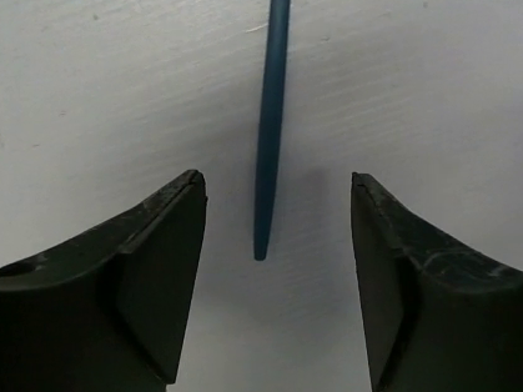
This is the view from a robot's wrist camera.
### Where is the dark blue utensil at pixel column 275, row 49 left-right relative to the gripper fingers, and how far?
left 2 millimeters

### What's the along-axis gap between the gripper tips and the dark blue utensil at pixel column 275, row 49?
~53 millimeters

